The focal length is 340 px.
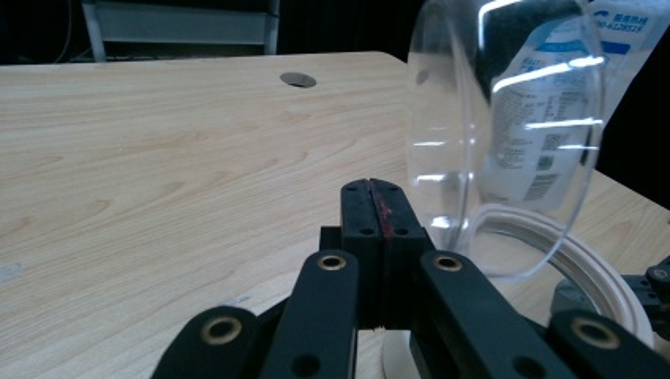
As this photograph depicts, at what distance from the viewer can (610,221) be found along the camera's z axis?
352 millimetres

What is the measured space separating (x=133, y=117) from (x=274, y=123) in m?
0.131

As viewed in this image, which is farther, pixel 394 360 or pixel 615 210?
pixel 615 210

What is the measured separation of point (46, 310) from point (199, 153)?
0.518 ft

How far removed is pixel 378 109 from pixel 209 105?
0.674 ft

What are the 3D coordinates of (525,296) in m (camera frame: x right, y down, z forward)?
(0.139, 0.078, 0.250)

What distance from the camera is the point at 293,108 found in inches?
15.69

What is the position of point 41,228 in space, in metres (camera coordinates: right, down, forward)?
(-0.181, 0.024, 0.210)

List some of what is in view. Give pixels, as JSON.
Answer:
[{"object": "lid", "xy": [508, 133]}]

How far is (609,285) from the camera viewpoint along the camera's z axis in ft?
0.430

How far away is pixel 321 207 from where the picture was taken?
278mm

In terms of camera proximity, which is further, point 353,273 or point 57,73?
point 57,73

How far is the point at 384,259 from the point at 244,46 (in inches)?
68.88

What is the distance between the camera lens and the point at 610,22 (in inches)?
8.44

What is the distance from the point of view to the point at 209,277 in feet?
0.685

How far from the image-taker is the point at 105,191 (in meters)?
0.243

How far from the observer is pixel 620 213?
367 mm

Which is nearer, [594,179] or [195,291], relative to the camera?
[195,291]
